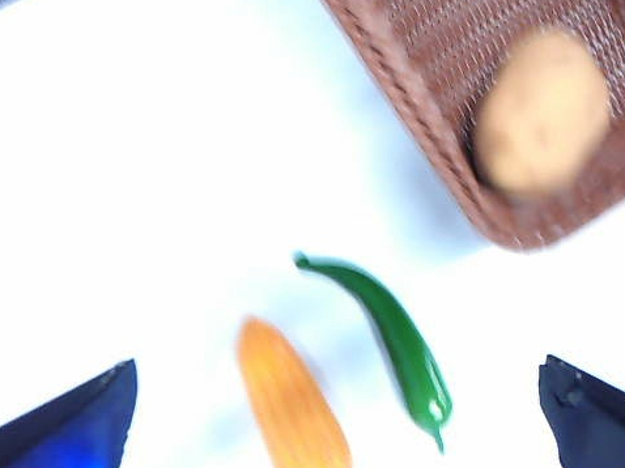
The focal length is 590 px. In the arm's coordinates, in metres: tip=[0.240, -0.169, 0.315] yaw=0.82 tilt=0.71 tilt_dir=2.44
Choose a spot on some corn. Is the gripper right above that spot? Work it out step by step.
Corn: at (306, 442)
Going straight down, the gripper lands at: (360, 440)
Offset right in the image ≈ -0.033 m
Offset up in the image ≈ -0.003 m
Image right, in the arm's axes = (cos(yaw), sin(yaw)) = (cos(0.82), sin(0.82)) = (0.682, 0.731)
Image up, in the arm's axes = (-sin(yaw), cos(yaw)) = (-0.731, 0.682)
Move = offset right * image right + offset up * image up = -0.033 * (0.682, 0.731) + (-0.003) * (-0.731, 0.682) = (-0.020, -0.026) m
New position = tip + move = (0.240, -0.169) + (-0.020, -0.026) = (0.220, -0.195) m
Distance to move = sqrt((-0.020)^2 + (-0.026)^2) = 0.033 m
Lined up (within 0.02 m)? 0.033 >= 0.02, so no
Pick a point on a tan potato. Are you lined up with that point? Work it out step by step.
Tan potato: at (570, 113)
Going straight down, the gripper lands at: (360, 440)
Offset right in the image ≈ 0.140 m
Offset up in the image ≈ 0.198 m
Image right, in the arm's axes = (cos(yaw), sin(yaw)) = (cos(0.82), sin(0.82)) = (0.682, 0.731)
Image up, in the arm's axes = (-sin(yaw), cos(yaw)) = (-0.731, 0.682)
Move = offset right * image right + offset up * image up = 0.140 * (0.682, 0.731) + 0.198 * (-0.731, 0.682) = (-0.049, 0.237) m
New position = tip + move = (0.240, -0.169) + (-0.049, 0.237) = (0.191, 0.068) m
Distance to move = sqrt((-0.049)^2 + 0.237^2) = 0.242 m
Lined up (within 0.02 m)? 0.242 >= 0.02, so no
